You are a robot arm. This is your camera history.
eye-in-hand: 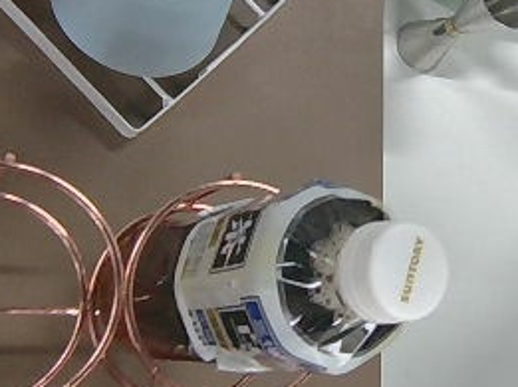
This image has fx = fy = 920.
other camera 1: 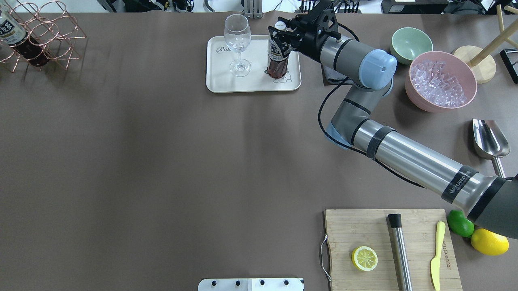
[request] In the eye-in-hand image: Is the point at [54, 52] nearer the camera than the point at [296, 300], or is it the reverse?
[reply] point at [296, 300]
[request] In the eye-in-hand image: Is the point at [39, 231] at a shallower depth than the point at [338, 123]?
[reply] yes
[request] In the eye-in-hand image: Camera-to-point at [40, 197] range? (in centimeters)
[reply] 47.3
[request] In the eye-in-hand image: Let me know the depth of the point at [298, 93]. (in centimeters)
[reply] 53.6
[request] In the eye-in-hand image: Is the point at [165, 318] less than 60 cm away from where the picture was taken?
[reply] yes
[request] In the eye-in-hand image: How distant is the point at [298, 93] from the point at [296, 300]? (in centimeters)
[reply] 24.3
